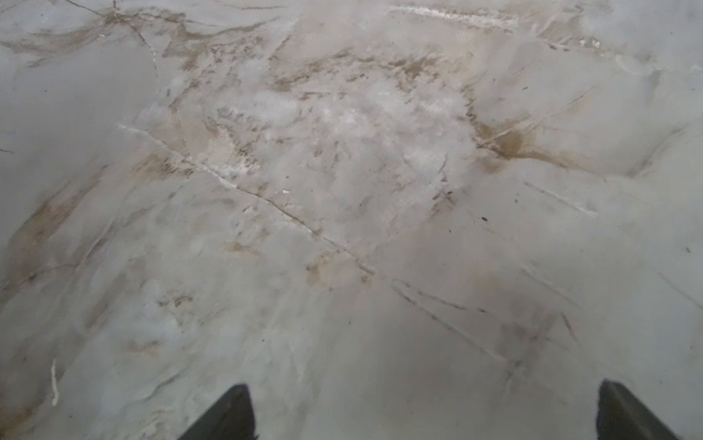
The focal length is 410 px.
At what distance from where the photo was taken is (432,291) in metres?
0.164

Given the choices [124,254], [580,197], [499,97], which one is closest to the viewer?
[580,197]

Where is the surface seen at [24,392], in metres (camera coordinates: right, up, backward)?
(-0.135, -0.066, -0.212)

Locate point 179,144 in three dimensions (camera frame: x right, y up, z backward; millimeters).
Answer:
(-85, 38, -229)

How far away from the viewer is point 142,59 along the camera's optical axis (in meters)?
0.257

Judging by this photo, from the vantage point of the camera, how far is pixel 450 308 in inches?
6.31

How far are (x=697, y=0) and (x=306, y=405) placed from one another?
238mm

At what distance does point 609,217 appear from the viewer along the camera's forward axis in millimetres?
148

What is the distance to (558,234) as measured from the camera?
0.502 ft

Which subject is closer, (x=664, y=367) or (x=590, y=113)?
(x=664, y=367)

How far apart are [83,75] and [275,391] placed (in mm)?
212

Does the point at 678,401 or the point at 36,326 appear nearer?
the point at 678,401

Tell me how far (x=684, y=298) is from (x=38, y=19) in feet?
1.286

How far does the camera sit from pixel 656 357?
132 millimetres

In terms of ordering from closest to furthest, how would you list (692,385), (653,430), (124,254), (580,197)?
(653,430) < (692,385) < (580,197) < (124,254)

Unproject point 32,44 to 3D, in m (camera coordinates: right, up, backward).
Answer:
(-0.197, 0.106, -0.292)

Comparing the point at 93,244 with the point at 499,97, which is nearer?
the point at 499,97

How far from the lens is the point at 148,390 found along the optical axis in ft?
0.634

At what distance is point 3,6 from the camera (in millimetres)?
316

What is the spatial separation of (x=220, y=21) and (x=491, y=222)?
0.192m

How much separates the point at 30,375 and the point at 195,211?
91 mm

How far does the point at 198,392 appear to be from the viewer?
0.608 feet

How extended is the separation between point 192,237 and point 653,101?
0.215 metres
